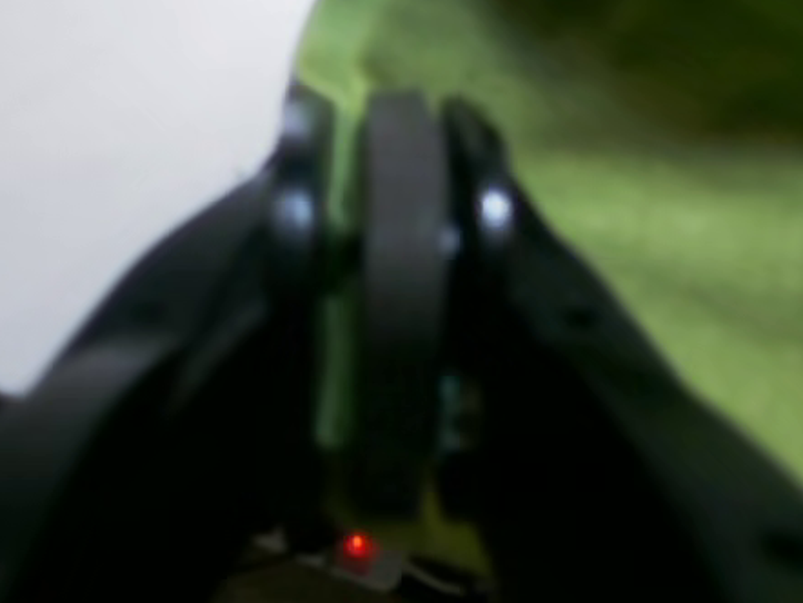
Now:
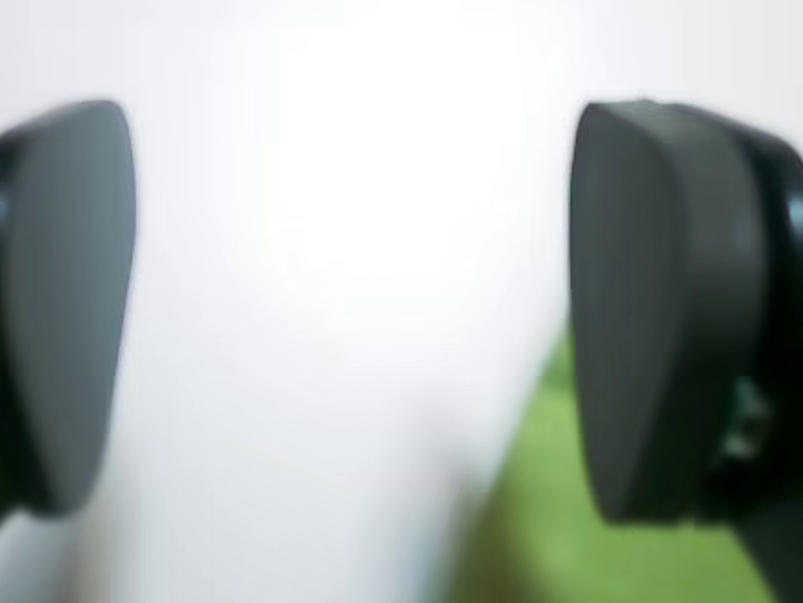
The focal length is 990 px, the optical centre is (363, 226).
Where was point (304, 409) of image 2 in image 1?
out of view
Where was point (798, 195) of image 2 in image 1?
moved
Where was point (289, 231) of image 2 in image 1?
out of view
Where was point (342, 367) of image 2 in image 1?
out of view
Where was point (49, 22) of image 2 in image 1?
out of view
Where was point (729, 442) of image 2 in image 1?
on the gripper
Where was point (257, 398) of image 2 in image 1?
out of view
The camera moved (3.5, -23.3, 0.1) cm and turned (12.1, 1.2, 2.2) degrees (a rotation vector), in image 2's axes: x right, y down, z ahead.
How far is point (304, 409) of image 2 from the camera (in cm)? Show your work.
Same point in image 1: out of view, so can't triangulate
Depth by eye ~ 19.3 cm
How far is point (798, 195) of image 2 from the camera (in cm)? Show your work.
Same point in image 1: it moved, so can't triangulate
Depth by eye ~ 8.2 cm
